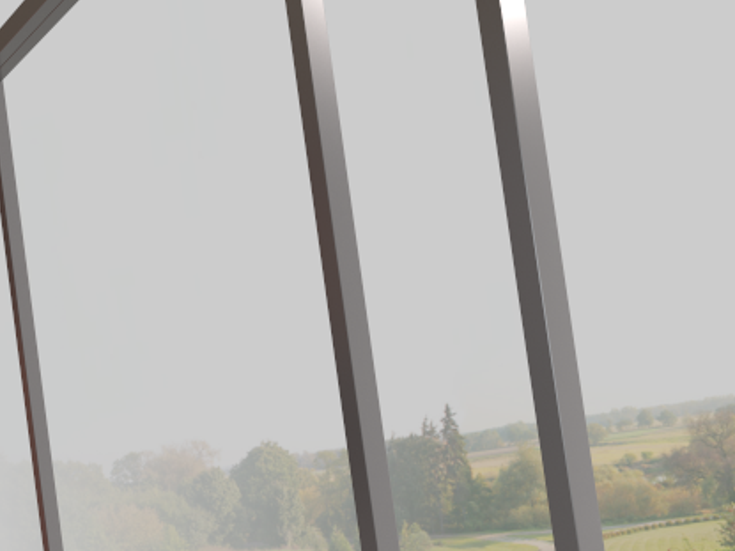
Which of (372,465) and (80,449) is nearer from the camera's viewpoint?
(372,465)

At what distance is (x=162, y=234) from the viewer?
78.8ft

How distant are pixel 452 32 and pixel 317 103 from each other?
21.4 m

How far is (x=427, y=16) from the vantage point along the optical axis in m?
23.5

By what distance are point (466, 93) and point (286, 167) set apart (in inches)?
112

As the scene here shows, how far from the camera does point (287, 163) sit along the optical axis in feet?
77.8

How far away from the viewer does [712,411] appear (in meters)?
22.3

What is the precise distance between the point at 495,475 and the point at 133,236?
21.6ft

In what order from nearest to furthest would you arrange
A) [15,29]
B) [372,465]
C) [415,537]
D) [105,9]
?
1. [372,465]
2. [15,29]
3. [415,537]
4. [105,9]

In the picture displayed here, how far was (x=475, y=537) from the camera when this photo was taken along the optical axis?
2276cm

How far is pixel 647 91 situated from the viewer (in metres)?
22.8

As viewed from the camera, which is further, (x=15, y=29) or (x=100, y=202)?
(x=100, y=202)

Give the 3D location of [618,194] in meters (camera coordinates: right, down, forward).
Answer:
(3.50, -1.12, 22.80)

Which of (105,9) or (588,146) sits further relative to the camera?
(105,9)

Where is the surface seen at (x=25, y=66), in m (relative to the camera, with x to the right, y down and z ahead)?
(-5.39, -3.31, 24.64)

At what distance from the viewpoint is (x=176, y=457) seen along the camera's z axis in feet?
77.7

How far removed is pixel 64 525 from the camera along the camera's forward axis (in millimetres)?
23926

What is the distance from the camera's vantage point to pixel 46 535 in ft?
12.3

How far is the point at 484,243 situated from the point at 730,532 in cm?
527

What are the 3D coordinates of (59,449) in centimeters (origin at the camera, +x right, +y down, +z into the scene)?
(-479, 269, 2404)

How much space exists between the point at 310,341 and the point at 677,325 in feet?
17.1

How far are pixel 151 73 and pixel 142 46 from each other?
0.45 meters

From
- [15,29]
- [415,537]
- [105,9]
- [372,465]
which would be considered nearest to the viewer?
[372,465]
